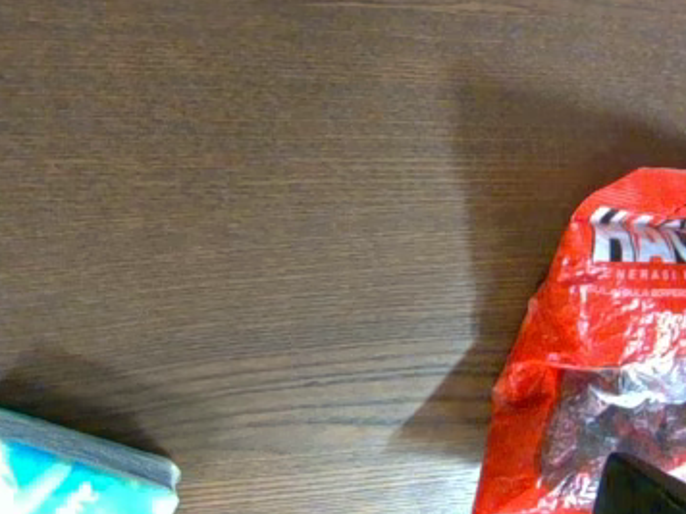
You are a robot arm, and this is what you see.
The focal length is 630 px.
**Question:** quick q: point (534, 116) under 10 centimetres from the cam? Write 1 for yes and 0 for no.
**Answer:** 0

**Question:** quick q: point (120, 464) under 10 centimetres from the cam? Write 1 for yes and 0 for no.
**Answer:** 0

**Question:** quick q: point (521, 151) under 12 centimetres from the cam? Write 1 for yes and 0 for no.
**Answer:** 0

**Question:** quick q: point (417, 214) under 50 centimetres from the cam? Write 1 for yes and 0 for no.
**Answer:** 1

**Question:** quick q: point (345, 104) under 47 centimetres from the cam? Write 1 for yes and 0 for no.
**Answer:** 1

